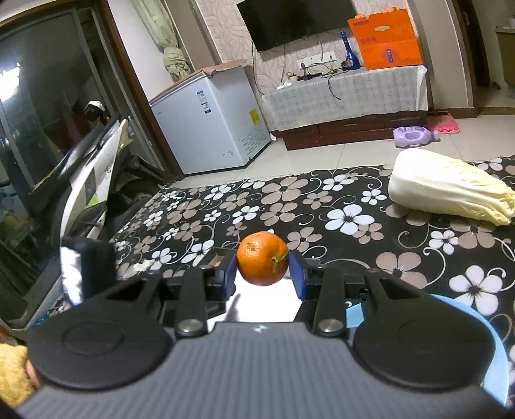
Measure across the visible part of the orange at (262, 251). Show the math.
Real size ≈ 3.3 cm
Edges: (262, 231), (262, 285)
Size in pixels = 285 - 231 = 54 px
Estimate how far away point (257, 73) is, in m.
2.05
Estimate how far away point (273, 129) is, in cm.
232.0
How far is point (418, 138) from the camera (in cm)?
122.4
